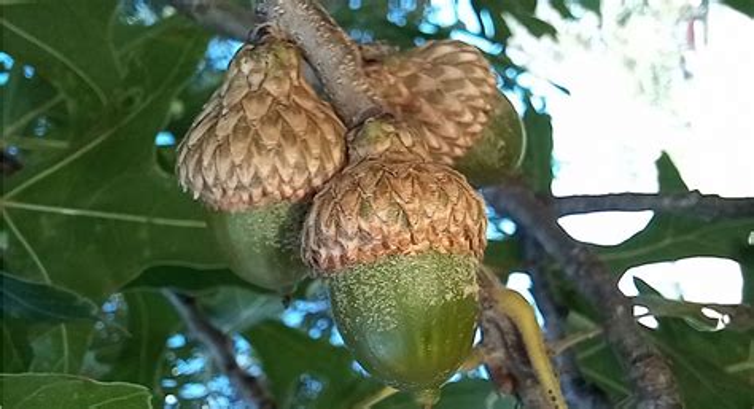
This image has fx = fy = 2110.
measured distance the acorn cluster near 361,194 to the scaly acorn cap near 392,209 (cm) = 0.3
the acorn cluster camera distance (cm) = 20.6
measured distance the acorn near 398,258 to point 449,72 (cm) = 3.6
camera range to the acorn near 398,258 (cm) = 20.5
